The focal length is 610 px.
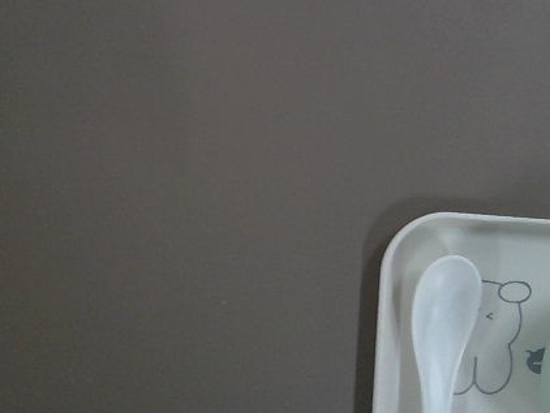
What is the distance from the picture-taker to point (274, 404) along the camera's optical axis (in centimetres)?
31.8

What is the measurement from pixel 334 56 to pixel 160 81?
0.089 meters

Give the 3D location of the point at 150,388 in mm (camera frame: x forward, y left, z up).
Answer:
(312, 61, -91)

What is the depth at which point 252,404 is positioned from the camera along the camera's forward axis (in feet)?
1.041

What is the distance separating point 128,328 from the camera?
1.016 feet

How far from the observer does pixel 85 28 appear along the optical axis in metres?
0.301

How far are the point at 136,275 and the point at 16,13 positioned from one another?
13.9 centimetres

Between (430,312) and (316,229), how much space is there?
0.072m

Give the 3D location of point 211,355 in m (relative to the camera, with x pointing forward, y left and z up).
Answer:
(0.314, 0.032, -0.075)

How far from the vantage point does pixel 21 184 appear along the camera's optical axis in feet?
0.990

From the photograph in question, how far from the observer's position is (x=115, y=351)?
12.19 inches

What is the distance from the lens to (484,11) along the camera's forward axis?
320 millimetres

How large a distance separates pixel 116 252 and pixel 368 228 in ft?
0.420

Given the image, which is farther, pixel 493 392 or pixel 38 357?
pixel 493 392

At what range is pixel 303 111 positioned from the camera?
0.313 m

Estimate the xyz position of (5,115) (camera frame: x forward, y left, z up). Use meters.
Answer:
(0.299, 0.128, 0.044)

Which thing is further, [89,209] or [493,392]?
[493,392]

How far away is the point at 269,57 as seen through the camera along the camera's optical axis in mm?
310

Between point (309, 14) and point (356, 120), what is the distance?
0.197ft

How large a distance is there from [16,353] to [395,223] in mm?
198
